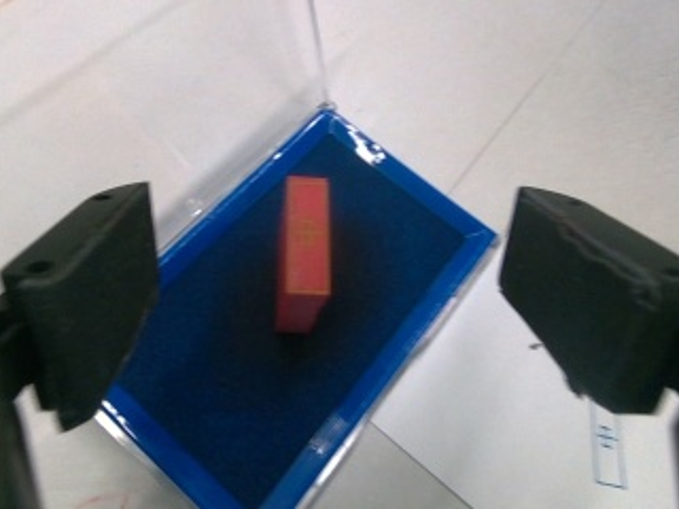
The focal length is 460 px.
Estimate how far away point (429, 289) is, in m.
0.16
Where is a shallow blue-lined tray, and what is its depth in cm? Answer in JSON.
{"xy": [211, 372], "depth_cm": 14.2}
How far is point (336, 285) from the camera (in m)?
0.16
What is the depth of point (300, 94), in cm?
20.5
